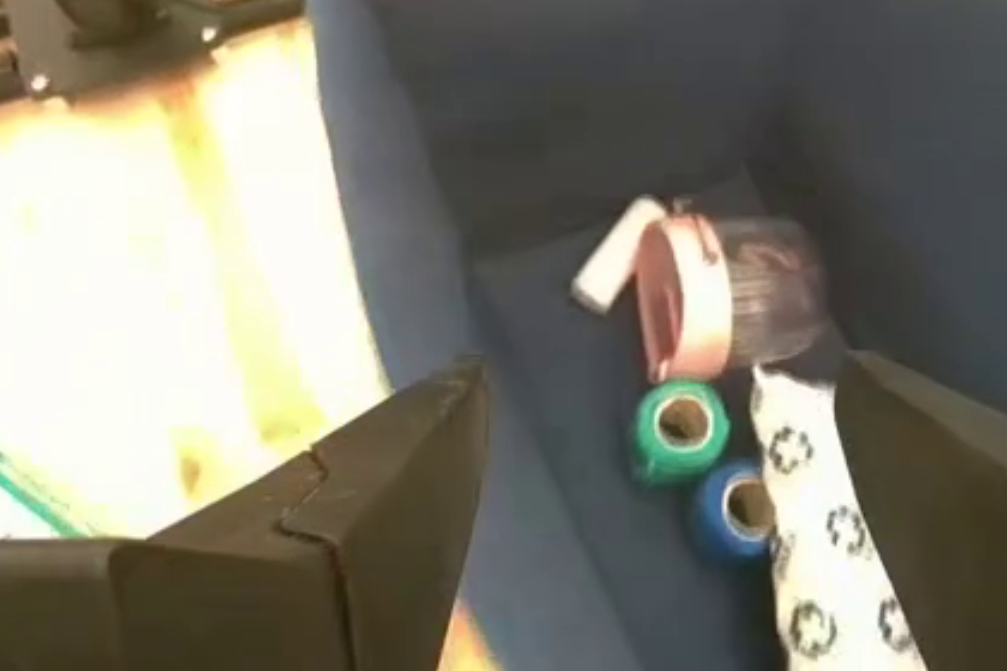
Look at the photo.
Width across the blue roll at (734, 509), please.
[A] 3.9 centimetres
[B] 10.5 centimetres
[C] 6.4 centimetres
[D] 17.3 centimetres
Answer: A
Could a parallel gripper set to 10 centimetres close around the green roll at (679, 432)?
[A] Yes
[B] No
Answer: A
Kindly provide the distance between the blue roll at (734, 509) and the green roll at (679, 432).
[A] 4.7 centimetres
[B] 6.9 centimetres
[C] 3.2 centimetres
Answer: A
